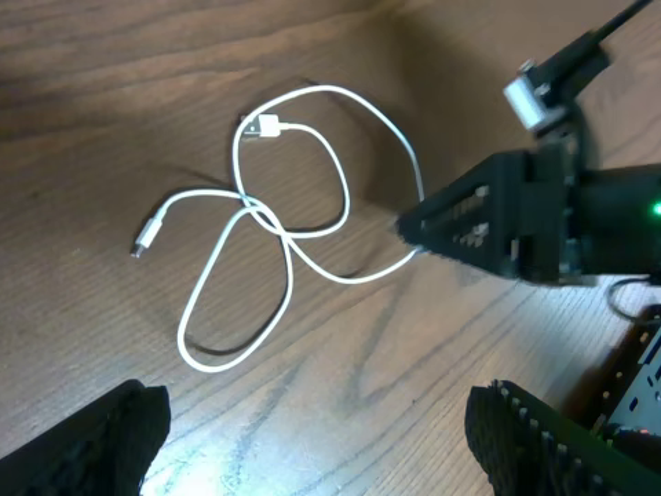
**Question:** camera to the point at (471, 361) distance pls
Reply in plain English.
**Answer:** The point at (471, 361) lies at roughly 35.8 centimeters from the camera.

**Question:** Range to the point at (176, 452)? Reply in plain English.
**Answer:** In this image, the depth of the point at (176, 452) is roughly 24.5 centimeters.

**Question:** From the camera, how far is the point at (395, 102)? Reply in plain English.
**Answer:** Seen from the camera, the point at (395, 102) lies at a depth of 36.2 centimeters.

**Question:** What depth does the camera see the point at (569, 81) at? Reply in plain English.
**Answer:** Along the camera's viewing axis, the point at (569, 81) is 24.8 centimeters out.

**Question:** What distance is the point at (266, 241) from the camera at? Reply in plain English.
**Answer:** The depth at the point at (266, 241) is 29.0 centimeters.

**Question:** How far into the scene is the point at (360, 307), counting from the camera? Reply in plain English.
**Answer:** The distance between the lens and the point at (360, 307) is 31.7 centimeters.

